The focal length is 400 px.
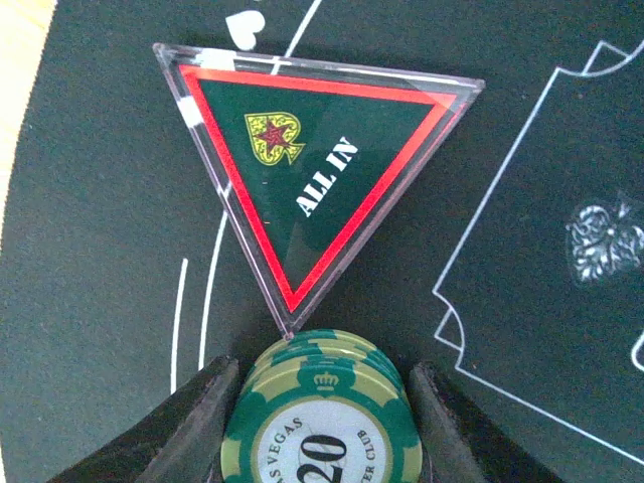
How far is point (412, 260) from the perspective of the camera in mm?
93

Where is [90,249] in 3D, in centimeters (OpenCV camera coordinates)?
(-5.7, 0.2, 9.6)

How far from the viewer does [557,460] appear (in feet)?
0.320

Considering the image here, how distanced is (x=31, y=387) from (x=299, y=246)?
0.079 m

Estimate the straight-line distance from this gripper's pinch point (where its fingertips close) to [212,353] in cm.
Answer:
2.9

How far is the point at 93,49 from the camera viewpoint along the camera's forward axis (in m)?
0.091

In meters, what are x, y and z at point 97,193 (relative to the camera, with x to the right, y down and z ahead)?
(-0.054, -0.011, 0.094)

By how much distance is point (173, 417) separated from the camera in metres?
0.061

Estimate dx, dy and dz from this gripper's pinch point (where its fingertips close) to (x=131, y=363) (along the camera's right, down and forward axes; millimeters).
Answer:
(-49, -3, 3)

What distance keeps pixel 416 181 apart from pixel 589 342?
0.188 feet

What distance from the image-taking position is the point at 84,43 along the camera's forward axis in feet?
0.297

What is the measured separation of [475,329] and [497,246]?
0.81 inches

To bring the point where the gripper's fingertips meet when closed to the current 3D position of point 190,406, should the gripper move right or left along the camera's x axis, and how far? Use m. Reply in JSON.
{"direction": "left", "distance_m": 0.022}

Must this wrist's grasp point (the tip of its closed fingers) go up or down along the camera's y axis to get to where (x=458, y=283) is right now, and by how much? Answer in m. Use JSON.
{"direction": "up", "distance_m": 0.024}

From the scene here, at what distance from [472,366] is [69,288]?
10.1 cm

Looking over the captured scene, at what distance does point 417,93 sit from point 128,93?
66 millimetres

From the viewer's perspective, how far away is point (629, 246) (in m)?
0.091

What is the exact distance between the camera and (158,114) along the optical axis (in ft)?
0.300

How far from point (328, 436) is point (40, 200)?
8.7 centimetres

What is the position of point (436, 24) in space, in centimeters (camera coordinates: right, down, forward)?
(2.5, -4.8, 8.7)

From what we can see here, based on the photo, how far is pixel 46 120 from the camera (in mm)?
93

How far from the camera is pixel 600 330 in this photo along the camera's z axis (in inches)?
3.68
